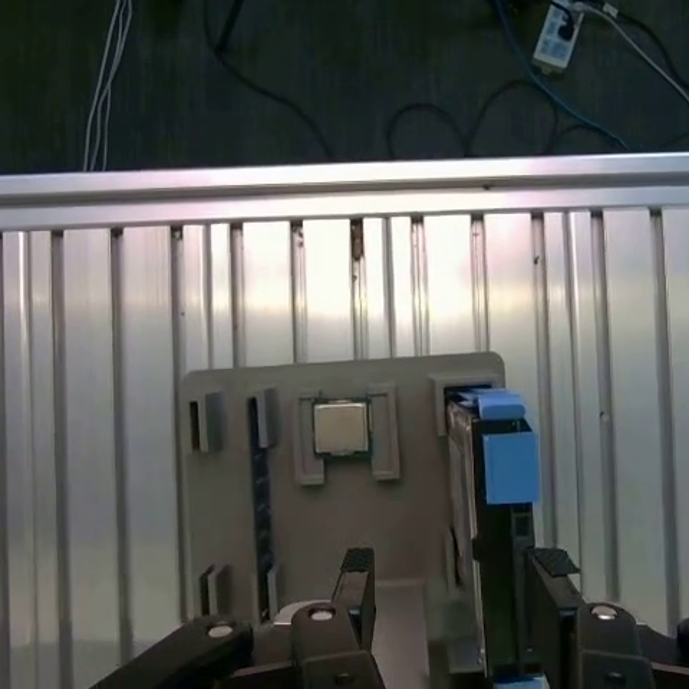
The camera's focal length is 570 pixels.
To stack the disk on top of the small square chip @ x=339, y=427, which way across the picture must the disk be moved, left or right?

left

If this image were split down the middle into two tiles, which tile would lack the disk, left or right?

left

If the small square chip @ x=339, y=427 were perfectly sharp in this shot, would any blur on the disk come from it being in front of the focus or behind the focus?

in front of the focus

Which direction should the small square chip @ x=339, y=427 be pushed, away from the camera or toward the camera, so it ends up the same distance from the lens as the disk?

toward the camera

